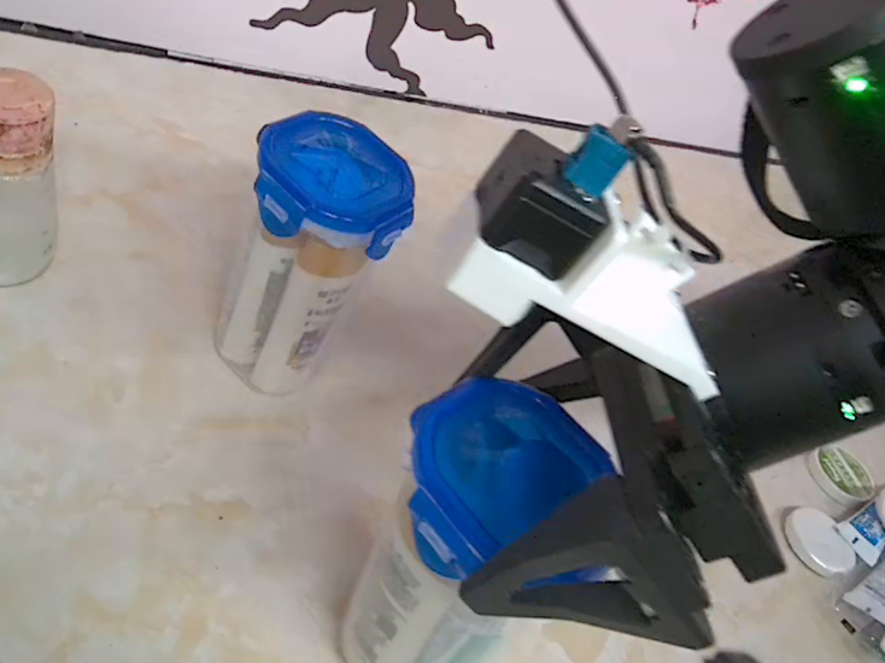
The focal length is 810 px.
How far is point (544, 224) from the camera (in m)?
0.238
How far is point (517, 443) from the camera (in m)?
0.321
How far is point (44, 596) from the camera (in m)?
0.374
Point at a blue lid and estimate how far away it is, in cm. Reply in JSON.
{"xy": [332, 175], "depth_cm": 41.9}
